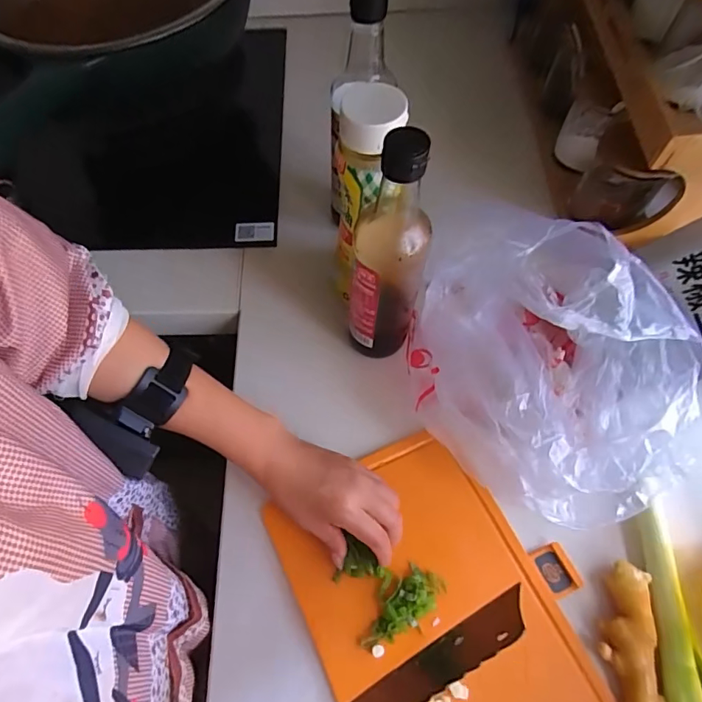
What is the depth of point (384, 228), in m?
0.40
